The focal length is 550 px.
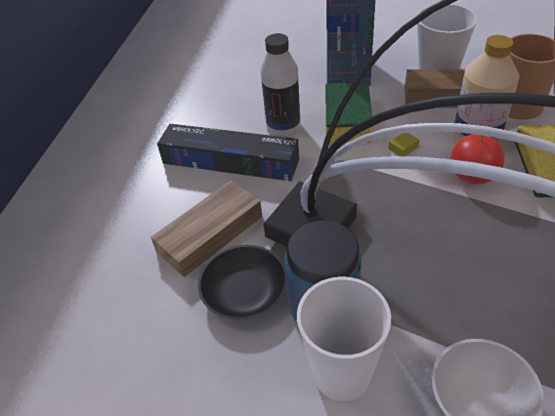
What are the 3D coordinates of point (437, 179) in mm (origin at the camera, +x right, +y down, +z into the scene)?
(206, -37, 712)

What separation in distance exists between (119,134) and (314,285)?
463 millimetres

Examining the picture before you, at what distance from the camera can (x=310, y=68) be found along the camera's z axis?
903mm

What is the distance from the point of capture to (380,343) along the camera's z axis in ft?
1.463

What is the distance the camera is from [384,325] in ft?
1.546

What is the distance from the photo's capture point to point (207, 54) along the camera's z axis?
956mm

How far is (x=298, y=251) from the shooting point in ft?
1.700

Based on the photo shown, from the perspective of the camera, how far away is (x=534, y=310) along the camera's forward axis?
0.574m

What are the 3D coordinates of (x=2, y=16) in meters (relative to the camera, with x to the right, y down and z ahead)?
(-0.345, -0.241, 0.689)

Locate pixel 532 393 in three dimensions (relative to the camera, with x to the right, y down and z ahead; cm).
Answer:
(22.6, 16.4, 49.5)

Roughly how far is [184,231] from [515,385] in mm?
377

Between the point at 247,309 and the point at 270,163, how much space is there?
204mm

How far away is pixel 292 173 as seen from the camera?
72.6 centimetres

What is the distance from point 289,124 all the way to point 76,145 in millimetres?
315

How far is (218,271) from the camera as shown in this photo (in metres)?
0.626

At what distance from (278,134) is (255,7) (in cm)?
39.8

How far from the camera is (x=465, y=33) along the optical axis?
0.785 meters
